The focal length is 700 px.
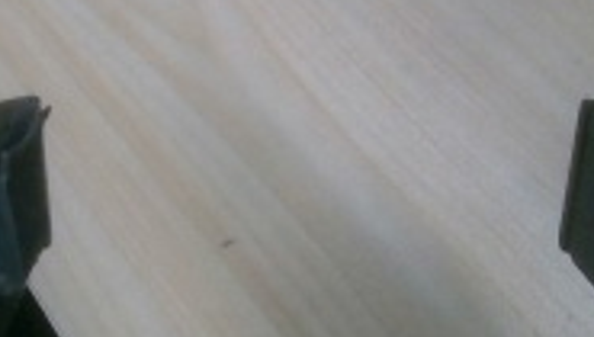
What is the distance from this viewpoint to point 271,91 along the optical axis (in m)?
0.156

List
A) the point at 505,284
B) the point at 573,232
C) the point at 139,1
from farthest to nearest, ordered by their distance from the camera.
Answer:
the point at 139,1 → the point at 505,284 → the point at 573,232

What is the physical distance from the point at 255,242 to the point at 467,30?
67 mm

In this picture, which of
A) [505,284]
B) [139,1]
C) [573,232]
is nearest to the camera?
[573,232]

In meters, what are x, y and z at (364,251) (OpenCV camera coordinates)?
(0.013, 0.016, 0.145)

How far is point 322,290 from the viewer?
0.143 meters

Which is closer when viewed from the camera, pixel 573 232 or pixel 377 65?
pixel 573 232

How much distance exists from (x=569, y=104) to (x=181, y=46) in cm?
8.6

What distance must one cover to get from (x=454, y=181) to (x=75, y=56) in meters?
0.091

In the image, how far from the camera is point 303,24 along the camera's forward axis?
160mm

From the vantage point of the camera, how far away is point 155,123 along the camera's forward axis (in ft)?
0.509

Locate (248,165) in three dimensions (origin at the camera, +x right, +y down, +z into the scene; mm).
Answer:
(-11, -1, 151)

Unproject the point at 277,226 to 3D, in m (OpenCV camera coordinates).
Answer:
(-0.004, 0.012, 0.147)

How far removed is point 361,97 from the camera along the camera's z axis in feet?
0.506

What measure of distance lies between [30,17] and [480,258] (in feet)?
0.384

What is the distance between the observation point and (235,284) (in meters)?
0.144

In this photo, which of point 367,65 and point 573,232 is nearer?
point 573,232

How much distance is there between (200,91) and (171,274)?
4.1 cm

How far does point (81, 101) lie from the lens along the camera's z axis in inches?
6.20

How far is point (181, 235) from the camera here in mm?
148

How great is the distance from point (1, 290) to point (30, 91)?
91mm

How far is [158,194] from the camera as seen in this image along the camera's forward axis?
0.150m

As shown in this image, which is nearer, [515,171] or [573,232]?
[573,232]
